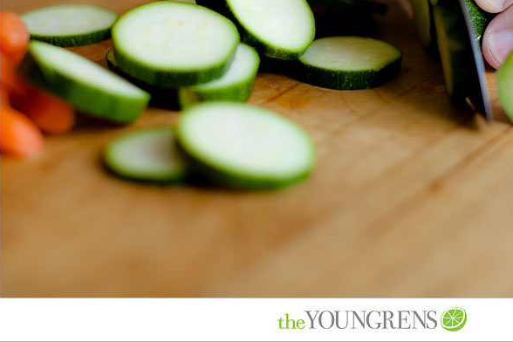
1. How long does the sliced zucchini round @ (244, 146) measure from end to end, in centimeters? Number only.
4
2. Give the depth of the sliced zucchini round @ (244, 146) relative to the camera. In centimeters, please. Number only.
30
3. I'd like to know the distance between the orange carrot @ (45, 110) and the sliced zucchini round @ (244, 146). In centimeters, please. Number only.
7
